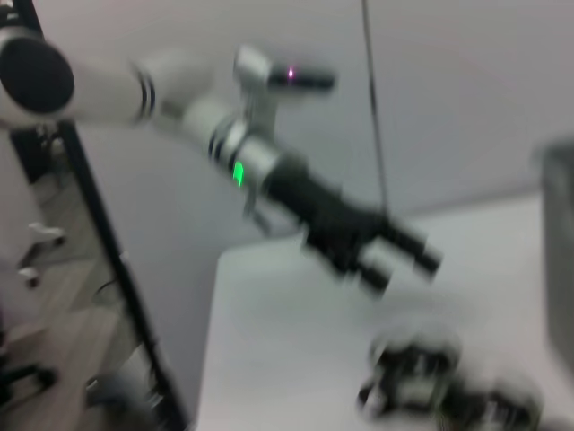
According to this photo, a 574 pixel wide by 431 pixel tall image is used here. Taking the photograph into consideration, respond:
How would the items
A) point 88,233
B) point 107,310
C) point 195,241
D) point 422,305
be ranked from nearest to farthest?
point 422,305 < point 195,241 < point 107,310 < point 88,233

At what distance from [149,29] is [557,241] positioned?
516 mm

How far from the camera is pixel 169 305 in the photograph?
0.845 meters

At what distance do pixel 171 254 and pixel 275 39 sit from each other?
343mm

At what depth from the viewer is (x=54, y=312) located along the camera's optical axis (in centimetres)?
225.4

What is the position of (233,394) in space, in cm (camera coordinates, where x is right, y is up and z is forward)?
(-5.5, -16.6, 51.5)

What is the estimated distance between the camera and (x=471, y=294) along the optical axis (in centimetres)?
58.9

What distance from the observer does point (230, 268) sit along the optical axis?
0.738 metres

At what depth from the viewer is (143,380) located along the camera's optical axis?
1541 mm

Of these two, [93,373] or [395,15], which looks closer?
[395,15]

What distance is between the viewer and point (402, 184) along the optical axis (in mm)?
767

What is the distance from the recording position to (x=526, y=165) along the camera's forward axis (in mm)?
765

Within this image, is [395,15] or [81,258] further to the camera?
[81,258]

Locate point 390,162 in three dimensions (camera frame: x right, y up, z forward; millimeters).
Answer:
(136, 77, 753)

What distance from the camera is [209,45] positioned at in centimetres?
67.9

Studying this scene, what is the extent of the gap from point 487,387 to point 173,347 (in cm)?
55.1

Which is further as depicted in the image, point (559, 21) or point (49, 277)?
point (49, 277)

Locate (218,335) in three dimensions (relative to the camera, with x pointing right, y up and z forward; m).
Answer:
(-0.082, -0.130, 0.605)

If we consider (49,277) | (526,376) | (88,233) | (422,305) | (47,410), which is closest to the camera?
(526,376)

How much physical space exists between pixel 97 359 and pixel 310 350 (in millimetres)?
1547

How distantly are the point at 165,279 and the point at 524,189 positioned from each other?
54.1 centimetres

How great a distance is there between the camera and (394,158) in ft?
2.462

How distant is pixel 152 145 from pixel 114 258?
0.492 m
